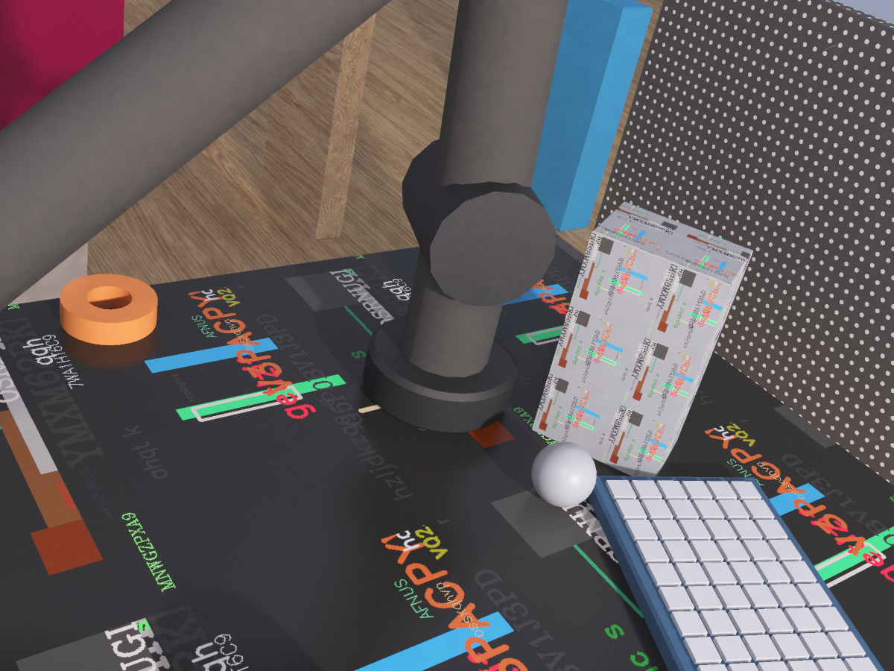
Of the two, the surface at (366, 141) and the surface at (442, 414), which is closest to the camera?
the surface at (442, 414)
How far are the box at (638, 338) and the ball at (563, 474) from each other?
about 10.4 centimeters
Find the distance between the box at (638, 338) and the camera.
about 66.8 centimeters
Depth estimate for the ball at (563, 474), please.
about 64.6 centimeters
